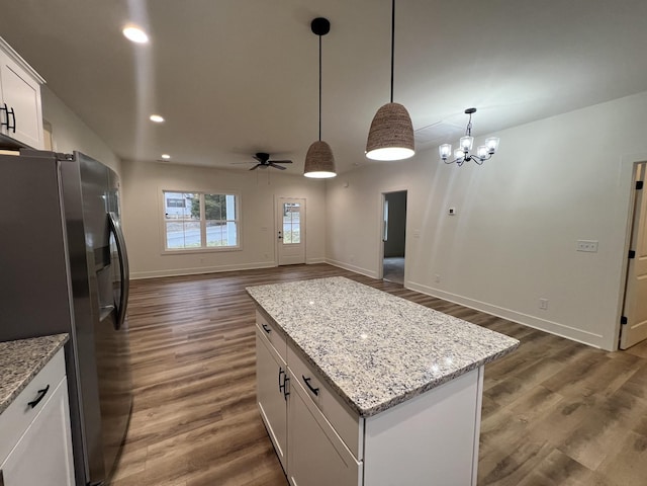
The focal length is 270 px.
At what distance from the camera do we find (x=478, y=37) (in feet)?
6.00

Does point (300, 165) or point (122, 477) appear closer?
point (122, 477)

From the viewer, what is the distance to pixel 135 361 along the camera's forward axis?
102 inches

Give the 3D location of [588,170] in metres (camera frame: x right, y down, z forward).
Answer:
(2.92, -0.79, 2.91)

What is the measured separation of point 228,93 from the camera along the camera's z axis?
269 centimetres

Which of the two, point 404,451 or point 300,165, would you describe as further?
point 300,165

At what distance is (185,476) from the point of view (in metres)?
1.47

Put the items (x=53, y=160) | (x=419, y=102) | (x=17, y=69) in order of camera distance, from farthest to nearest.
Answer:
(x=419, y=102) → (x=17, y=69) → (x=53, y=160)

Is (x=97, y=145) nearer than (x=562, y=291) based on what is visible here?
No

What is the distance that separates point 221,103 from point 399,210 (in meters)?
8.10

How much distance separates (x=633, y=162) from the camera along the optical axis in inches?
104

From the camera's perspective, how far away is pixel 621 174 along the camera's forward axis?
2707 millimetres

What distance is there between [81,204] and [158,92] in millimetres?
2038

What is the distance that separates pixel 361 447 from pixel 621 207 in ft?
12.0

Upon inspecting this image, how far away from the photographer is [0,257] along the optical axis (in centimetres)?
111

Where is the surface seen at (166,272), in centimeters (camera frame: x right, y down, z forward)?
(-373, 71, 629)

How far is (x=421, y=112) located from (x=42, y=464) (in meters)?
3.85

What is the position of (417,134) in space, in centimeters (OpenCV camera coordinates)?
(134, -156, 380)

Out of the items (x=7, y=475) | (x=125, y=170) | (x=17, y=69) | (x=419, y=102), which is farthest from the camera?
(x=125, y=170)

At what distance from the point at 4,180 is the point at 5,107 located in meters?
0.55

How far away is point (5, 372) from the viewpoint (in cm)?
92

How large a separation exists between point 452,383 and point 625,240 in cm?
318

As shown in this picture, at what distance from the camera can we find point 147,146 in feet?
15.1
